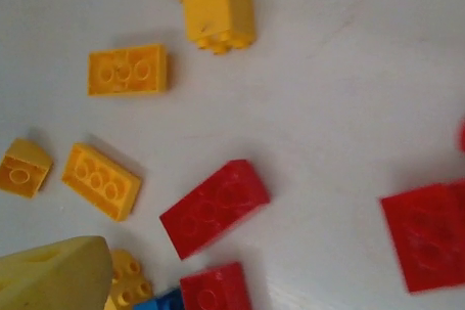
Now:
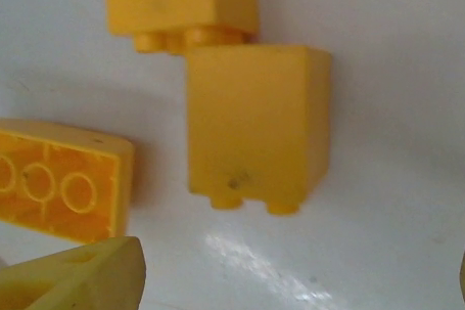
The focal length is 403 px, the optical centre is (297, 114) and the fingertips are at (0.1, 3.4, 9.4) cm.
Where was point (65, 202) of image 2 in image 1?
[136, 76]
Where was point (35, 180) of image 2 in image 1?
[122, 71]
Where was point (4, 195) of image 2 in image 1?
[108, 84]
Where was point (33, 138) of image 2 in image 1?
[120, 50]
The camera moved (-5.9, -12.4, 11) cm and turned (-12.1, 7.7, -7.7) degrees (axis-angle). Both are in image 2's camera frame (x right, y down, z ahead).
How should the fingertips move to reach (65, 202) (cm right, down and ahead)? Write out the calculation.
In image 1: (136, 76)
Lens distortion: small
With the camera's turn undone = (136, 76) rotated by (12.1, -7.7, 7.7) degrees = (72, -47)
Shift in y = -47 − 202 = -249 px
Pixels from centre = -47 − 114 = -161 px
Depth = (focal length × move down − pixels from centre × move ahead) / shift = (403 × (-12.4) − (-161) × 11) / (-249) = (-4997.2 − (-1771)) / (-249) = -3226.2 / (-249) = 13.0 cm
Right of the camera = (x − centre x) × depth / focal length = (65 − 297) × 13.0 / 403 = -7.5 cm
Down from the camera = (y − centre y) × depth / focal length = (202 − 114) × 13.0 / 403 = 2.8 cm
From the fingertips = (right, down, depth) − fingertips = (-7.5, 2.8, 13.0) − (0.1, 3.4, 9.4) = (-7.6, -0.6, 3.6) cm
Would the fingertips close on that exact spot? no
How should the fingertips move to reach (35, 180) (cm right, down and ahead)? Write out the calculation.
In image 1: (122, 71)
Lens distortion: small
With the camera's turn undone = (122, 71) rotated by (12.1, -7.7, 7.7) degrees = (56, -56)
Shift in y = -56 − 180 = -236 px
Pixels from centre = -56 − 114 = -170 px
Depth = (focal length × move down − pixels from centre × move ahead) / shift = (403 × (-12.4) − (-170) × 11) / (-236) = (-4997.2 − (-1870)) / (-236) = -3127.2 / (-236) = 13.3 cm
Right of the camera ≈ -8.8 cm
Down from the camera ≈ 2.2 cm
From the fingertips = (right, down, depth) − fingertips = (-8.8, 2.2, 13.3) − (0.1, 3.4, 9.4) = (-8.9, -1.2, 3.9) cm
Would the fingertips close on that exact spot? no
